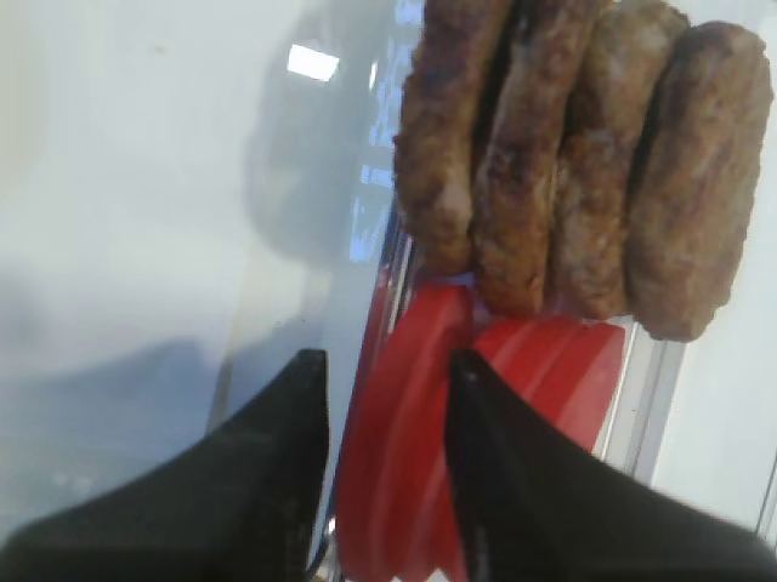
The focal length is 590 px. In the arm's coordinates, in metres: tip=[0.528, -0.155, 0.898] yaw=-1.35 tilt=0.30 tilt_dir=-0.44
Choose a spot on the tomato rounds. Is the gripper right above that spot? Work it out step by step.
Tomato rounds: at (407, 461)
Where the gripper would land: (387, 390)
Offset right in the image ≈ 0.004 m
Offset up in the image ≈ -0.014 m
Image right, in the arm's axes = (cos(yaw), sin(yaw)) = (cos(-1.35), sin(-1.35)) = (0.219, -0.976)
Image up, in the arm's axes = (-sin(yaw), cos(yaw)) = (0.976, 0.219)
Move = offset right * image right + offset up * image up = 0.004 * (0.219, -0.976) + (-0.014) * (0.976, 0.219) = (-0.013, -0.007) m
Target = tip + move = (0.528, -0.155) + (-0.013, -0.007) = (0.515, -0.162) m
Distance to move = sqrt((-0.013)^2 + (-0.007)^2) = 0.015 m
Lined up (within 0.02 m)? 0.015 < 0.02, so yes
